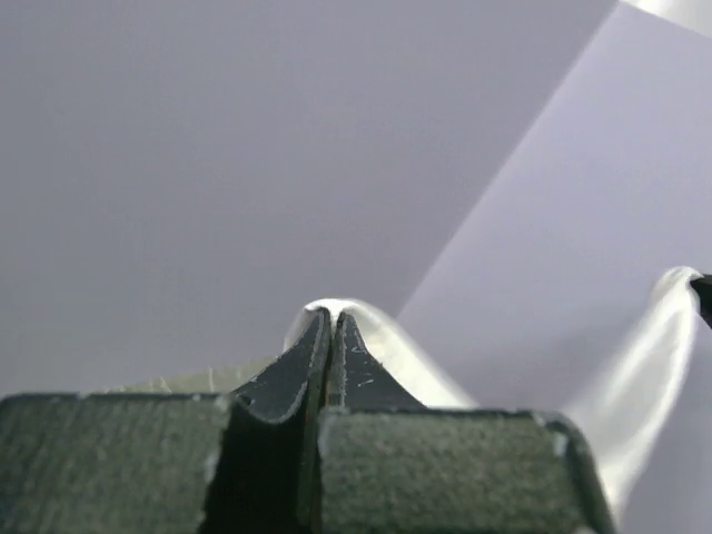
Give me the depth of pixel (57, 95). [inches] The camera is 15.6 in from pixel (57, 95).
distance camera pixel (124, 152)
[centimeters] Depth: 46.8 cm.
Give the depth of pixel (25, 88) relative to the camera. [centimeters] Maybe 37.9 cm.
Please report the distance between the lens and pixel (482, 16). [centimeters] Around 61.4 cm.
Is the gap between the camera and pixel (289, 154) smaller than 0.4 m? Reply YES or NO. NO
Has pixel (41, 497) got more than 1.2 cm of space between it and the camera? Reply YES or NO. YES
